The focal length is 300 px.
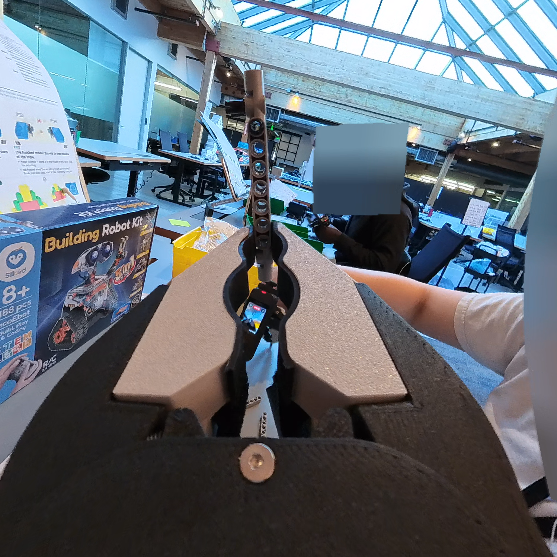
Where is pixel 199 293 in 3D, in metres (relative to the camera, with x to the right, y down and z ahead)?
(-0.025, 0.004, 0.092)

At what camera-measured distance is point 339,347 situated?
0.252 ft

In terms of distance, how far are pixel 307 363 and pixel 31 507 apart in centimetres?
5.5

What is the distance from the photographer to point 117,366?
0.071 meters

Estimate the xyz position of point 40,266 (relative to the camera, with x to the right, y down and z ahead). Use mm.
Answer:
(-282, -16, 342)

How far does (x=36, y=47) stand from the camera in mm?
3713

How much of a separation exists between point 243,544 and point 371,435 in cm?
2.9

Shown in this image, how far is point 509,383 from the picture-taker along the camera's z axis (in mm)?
435

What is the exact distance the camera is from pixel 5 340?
0.338 metres

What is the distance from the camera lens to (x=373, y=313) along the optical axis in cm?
8.7

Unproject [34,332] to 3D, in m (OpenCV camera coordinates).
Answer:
(-0.311, 0.066, 0.376)

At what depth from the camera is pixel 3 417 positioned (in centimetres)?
35.8

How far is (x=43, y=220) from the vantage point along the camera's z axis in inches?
13.68

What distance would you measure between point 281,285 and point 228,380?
4.2 cm

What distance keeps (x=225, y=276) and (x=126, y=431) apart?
51 mm

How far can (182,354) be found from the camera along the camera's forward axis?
7.4 cm
